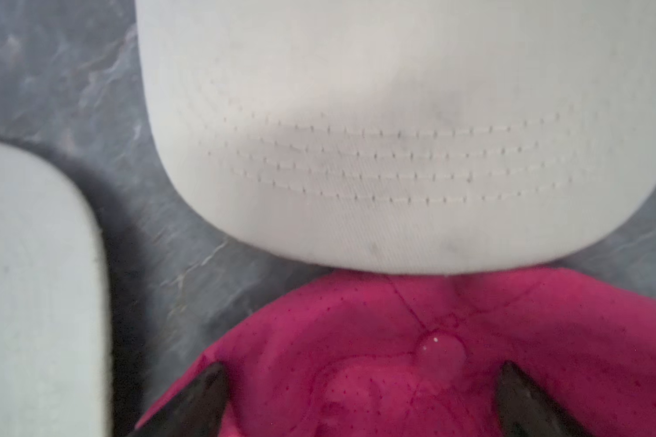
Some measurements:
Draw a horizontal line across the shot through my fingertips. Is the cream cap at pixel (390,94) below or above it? In the shot, the cream cap at pixel (390,94) is above the fingertips.
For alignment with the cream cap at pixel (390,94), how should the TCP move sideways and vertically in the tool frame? Right: 1 centimeter, then up: 8 centimeters.
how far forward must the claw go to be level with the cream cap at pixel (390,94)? 3 centimeters.
